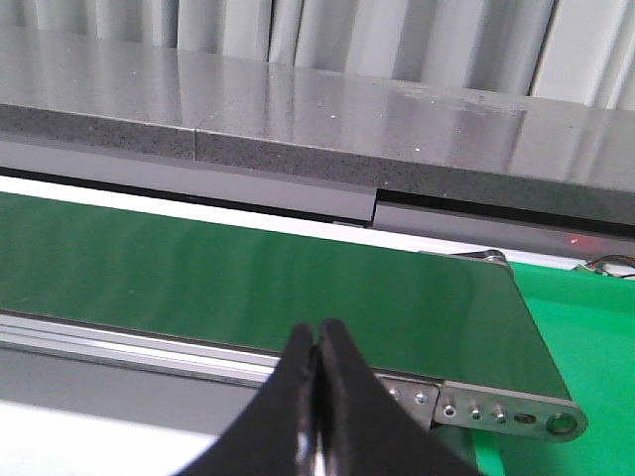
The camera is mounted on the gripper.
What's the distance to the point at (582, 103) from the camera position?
That's 1.087 m.
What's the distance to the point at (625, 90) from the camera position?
That's 1.075 m.
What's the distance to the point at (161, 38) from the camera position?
That's 1.130 m.
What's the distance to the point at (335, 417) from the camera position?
That's 0.077 m.
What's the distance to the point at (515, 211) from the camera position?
That's 0.587 m.
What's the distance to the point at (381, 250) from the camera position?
That's 0.407 m.
